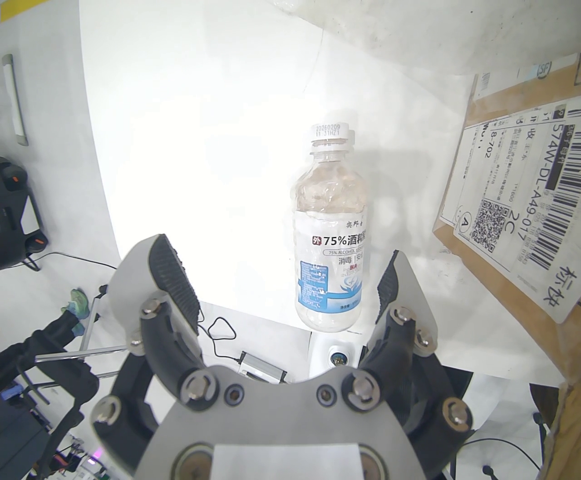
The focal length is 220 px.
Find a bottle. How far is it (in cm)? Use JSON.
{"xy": [329, 222], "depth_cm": 16.4}
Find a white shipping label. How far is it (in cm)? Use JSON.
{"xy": [517, 210], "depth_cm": 10.1}
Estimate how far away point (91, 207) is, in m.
1.141
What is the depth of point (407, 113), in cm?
17.4
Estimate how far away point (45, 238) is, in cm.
133.1
